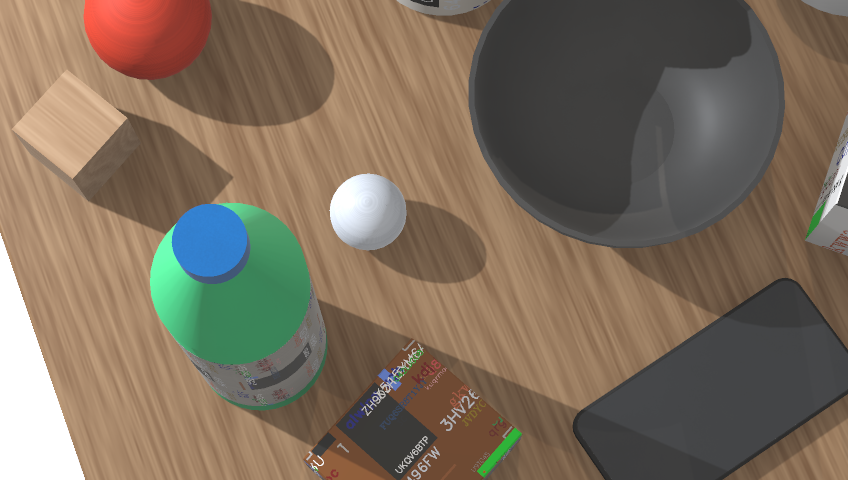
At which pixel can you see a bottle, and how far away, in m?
[241, 304], 0.712 m

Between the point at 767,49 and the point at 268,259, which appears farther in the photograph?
the point at 767,49

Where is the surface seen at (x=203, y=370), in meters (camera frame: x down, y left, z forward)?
(0.061, 0.103, 0.801)

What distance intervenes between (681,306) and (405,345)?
14.9 cm

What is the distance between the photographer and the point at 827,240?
89.0 cm

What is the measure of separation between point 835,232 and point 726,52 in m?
0.111

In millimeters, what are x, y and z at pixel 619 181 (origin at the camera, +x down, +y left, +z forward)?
(-31, -104, 909)

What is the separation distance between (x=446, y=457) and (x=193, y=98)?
242mm

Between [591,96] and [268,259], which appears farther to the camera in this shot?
[591,96]

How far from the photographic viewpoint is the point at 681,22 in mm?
910

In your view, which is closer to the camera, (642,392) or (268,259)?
(268,259)

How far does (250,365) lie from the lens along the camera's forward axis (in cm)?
76.3

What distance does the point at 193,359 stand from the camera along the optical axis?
78.0 centimetres

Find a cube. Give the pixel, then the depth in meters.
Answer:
(77, 135), 0.877 meters

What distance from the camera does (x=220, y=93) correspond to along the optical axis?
92.7cm

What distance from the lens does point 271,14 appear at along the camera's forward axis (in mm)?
938

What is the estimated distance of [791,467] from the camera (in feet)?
2.870

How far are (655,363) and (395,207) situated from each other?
0.156 meters

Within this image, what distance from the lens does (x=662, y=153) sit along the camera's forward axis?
91.3 centimetres
